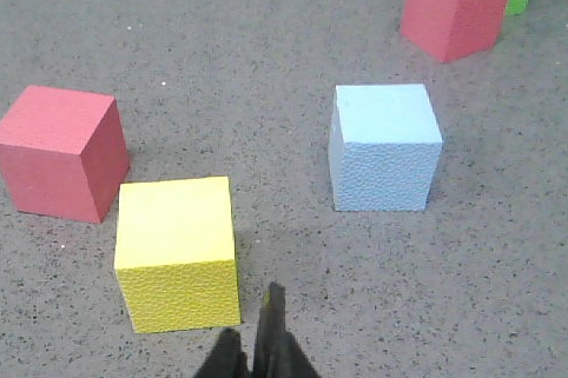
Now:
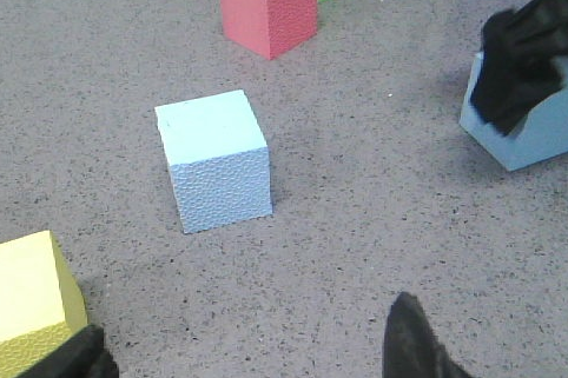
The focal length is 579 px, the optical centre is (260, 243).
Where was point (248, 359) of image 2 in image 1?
[381, 340]
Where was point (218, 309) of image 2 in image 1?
[358, 286]
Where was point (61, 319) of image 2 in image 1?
[231, 257]
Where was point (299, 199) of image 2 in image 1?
[454, 202]
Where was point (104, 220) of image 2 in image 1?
[261, 182]
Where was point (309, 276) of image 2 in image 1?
[453, 277]
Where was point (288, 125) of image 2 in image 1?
[451, 129]
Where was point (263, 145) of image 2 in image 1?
[438, 140]
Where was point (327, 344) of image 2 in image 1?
[463, 345]
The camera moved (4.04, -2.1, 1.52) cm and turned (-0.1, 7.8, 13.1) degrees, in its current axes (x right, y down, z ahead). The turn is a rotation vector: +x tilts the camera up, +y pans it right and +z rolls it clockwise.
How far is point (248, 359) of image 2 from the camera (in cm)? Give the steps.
Same point in image 1: (381, 340)
Lens distortion: small
With the camera's turn undone = (381, 340) rotated by (0.1, -7.8, -13.1) degrees = (319, 316)
Parallax in x = 319 − 248 = 71 px
Pixels from centre = 319 − 260 = 59 px
Depth = (focal length × move right − pixels from centre × move ahead) / parallax = (579 × 4.04 − 59 × 1.52) / 71 = (2339.16 − 89.68) / 71 = 2249.48 / 71 = 31.7 cm
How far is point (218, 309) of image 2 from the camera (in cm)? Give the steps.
Same point in image 1: (358, 286)
Lens distortion: small
With the camera's turn undone = (358, 286) rotated by (0.1, -7.8, -13.1) degrees = (286, 270)
Parallax in x = 286 − 218 = 68 px
Pixels from centre = 286 − 260 = 26 px
Depth = (focal length × move right − pixels from centre × move ahead) / parallax = (579 × 4.04 − 26 × 1.52) / 68 = (2339.16 − 39.52) / 68 = 2299.64 / 68 = 33.8 cm
